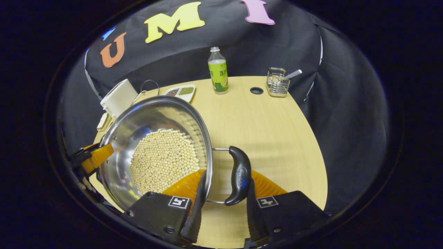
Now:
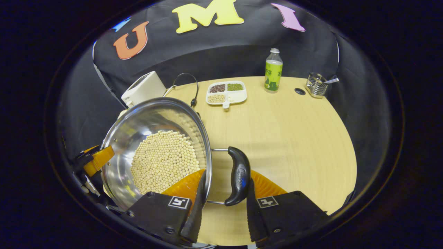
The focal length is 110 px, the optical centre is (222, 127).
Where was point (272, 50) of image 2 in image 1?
[211, 49]
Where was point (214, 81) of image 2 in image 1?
[173, 86]
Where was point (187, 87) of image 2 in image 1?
[153, 92]
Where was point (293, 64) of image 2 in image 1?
[261, 63]
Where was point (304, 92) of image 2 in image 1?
[261, 91]
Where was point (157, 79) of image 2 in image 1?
[129, 86]
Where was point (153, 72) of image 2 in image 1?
[126, 80]
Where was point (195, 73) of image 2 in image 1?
[161, 79]
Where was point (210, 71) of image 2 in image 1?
[174, 76]
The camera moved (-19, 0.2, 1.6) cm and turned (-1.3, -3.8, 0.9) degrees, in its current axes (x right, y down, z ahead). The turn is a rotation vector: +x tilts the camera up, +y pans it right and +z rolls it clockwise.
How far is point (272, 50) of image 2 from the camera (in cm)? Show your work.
Same point in image 1: (211, 49)
Lens distortion: too large to triangulate
Depth by eye: about 26.4 cm
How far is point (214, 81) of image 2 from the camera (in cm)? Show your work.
Same point in image 1: (173, 86)
Lens distortion: too large to triangulate
Depth by eye: about 52.1 cm
